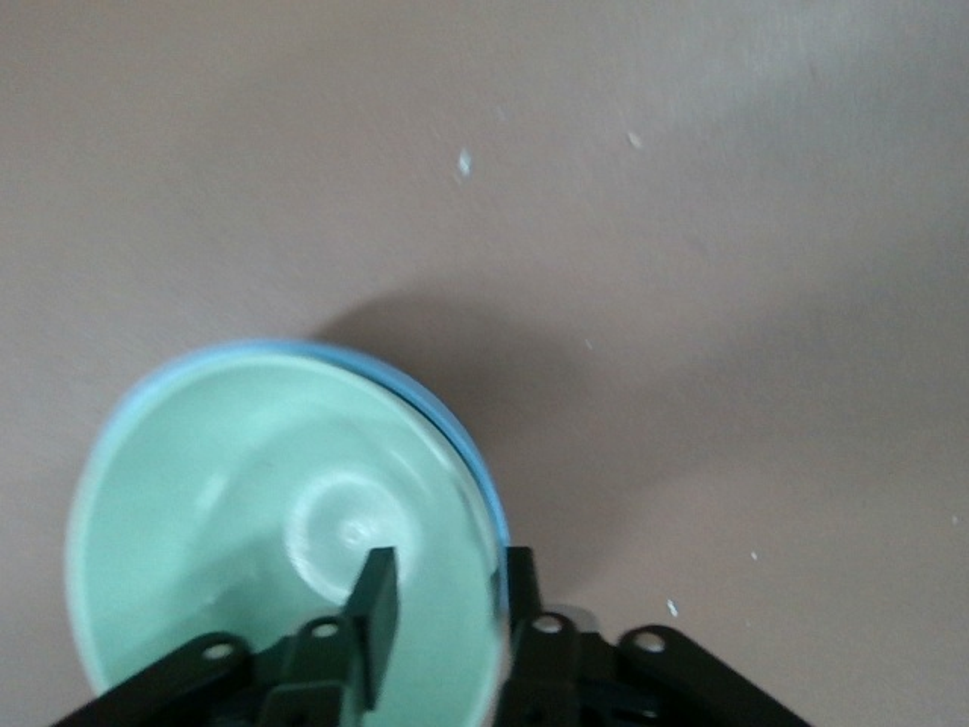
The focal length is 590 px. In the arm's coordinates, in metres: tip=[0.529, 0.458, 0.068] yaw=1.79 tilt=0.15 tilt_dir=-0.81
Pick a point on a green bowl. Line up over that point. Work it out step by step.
Green bowl: pixel (227, 500)
Spot straight below the gripper: (466, 527)
Gap right in the image ≈ -0.083 m
Gap up in the image ≈ 0.006 m
Image right, in the arm's axes = (cos(yaw), sin(yaw)) = (cos(1.79), sin(1.79)) = (-0.217, 0.976)
Image up, in the arm's axes = (-sin(yaw), cos(yaw)) = (-0.976, -0.217)
Move = gap right × image right + gap up × image up = -0.083 × (-0.217, 0.976) + 0.006 × (-0.976, -0.217) = (0.012, -0.082) m
New position = tip + move = (0.529, 0.458) + (0.012, -0.082) = (0.541, 0.376) m
Length of the move = √(0.012² + (-0.082)²) = 0.083 m
Already lined up (within 0.02 m)? 0.083 ≥ 0.02, so no
